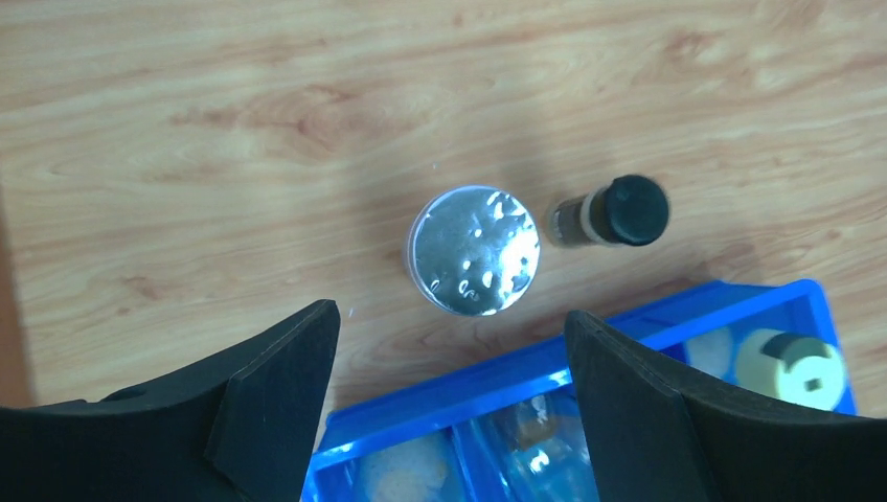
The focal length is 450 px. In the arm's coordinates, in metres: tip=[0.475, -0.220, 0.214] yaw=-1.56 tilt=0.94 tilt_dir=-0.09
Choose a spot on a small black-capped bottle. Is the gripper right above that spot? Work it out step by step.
Small black-capped bottle: at (617, 217)
Where the gripper would land: (436, 305)
Error right in the image ≈ 0.106 m
Error up in the image ≈ 0.049 m
Image right, in the arm's axes = (cos(yaw), sin(yaw)) = (cos(-1.56), sin(-1.56)) = (0.011, -1.000)
Image up, in the arm's axes = (-sin(yaw), cos(yaw)) = (1.000, 0.011)
Move = error right × image right + error up × image up = 0.106 × (0.011, -1.000) + 0.049 × (1.000, 0.011) = (0.050, -0.105) m
New position = tip + move = (0.475, -0.220) + (0.050, -0.105) = (0.525, -0.325) m
Distance to move = √(0.050² + (-0.105)²) = 0.116 m
Lined up (within 0.02 m)? 0.116 ≥ 0.02, so no
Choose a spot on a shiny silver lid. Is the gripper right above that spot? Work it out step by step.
Shiny silver lid: at (472, 241)
Where the gripper would land: (436, 305)
Error right in the image ≈ 0.015 m
Error up in the image ≈ 0.028 m
Image right, in the arm's axes = (cos(yaw), sin(yaw)) = (cos(-1.56), sin(-1.56)) = (0.011, -1.000)
Image up, in the arm's axes = (-sin(yaw), cos(yaw)) = (1.000, 0.011)
Move = error right × image right + error up × image up = 0.015 × (0.011, -1.000) + 0.028 × (1.000, 0.011) = (0.028, -0.015) m
New position = tip + move = (0.475, -0.220) + (0.028, -0.015) = (0.503, -0.235) m
Distance to move = √(0.028² + (-0.015)²) = 0.032 m
Lined up (within 0.02 m)? 0.032 ≥ 0.02, so no
